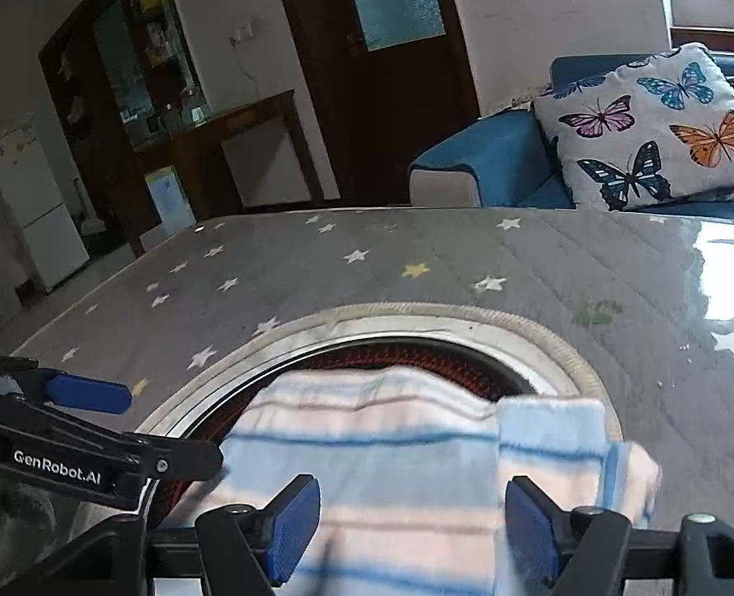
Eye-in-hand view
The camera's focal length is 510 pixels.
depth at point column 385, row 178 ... 8.6 ft
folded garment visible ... Yes
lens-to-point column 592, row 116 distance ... 4.2 ft
